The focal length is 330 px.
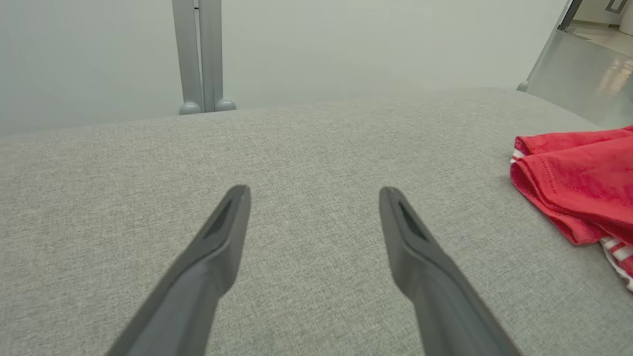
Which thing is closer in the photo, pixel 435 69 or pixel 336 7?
pixel 336 7

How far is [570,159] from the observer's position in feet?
0.881

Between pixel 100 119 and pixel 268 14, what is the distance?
0.352 meters

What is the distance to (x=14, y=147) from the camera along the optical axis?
249mm

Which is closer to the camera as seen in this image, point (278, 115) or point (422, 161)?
point (422, 161)

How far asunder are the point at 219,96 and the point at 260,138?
38.3cm

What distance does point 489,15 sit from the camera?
2.708ft

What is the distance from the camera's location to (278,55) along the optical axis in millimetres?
636

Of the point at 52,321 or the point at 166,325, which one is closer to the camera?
the point at 166,325

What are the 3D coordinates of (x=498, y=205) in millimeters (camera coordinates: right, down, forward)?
(145, 22, 263)

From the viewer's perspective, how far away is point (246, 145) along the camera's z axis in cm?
28.4

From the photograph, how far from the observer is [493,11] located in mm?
823

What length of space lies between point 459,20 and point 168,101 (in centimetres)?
69.3

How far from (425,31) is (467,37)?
147 mm

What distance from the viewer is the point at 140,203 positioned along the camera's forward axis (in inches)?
8.21

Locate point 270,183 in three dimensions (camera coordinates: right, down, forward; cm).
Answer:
(-3.4, 0.3, 24.3)

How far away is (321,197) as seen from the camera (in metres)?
0.238
